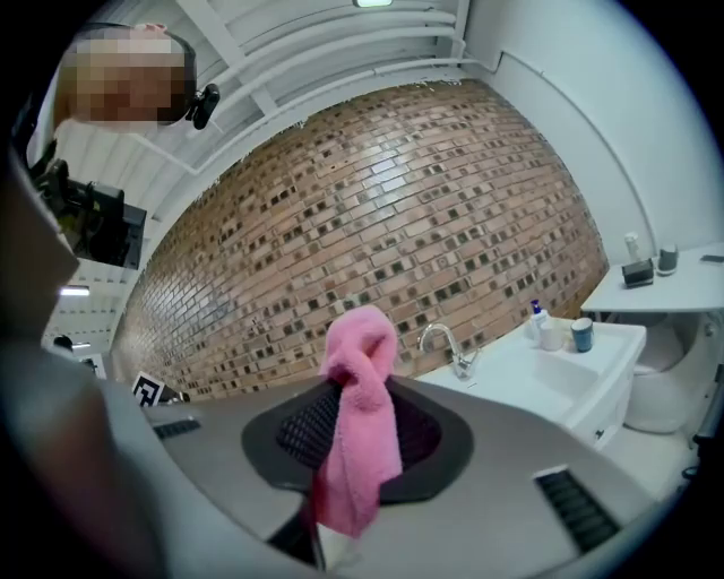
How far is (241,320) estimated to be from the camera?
0.816 meters

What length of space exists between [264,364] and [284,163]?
3.742 ft

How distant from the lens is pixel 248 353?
0.804 metres

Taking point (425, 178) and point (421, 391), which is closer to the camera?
point (421, 391)

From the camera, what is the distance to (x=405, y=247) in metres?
0.709

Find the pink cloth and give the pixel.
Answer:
(364, 458)

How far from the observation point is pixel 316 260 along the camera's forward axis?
0.763 metres

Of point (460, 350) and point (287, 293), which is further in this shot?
point (287, 293)

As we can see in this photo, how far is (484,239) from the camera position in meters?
0.660

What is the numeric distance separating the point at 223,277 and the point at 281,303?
0.453 m

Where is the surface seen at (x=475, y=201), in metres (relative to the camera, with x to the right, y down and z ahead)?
(0.534, -0.404, 0.669)

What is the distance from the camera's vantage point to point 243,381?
80.6 cm

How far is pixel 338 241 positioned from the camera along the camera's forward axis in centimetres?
75.2

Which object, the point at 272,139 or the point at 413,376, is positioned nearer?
the point at 413,376

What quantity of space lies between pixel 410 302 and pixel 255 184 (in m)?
1.103

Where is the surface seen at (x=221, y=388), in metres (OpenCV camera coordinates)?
(-0.928, 0.664, 0.836)

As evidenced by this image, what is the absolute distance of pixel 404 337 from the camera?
2.283 feet

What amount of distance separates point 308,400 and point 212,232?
4.357 ft
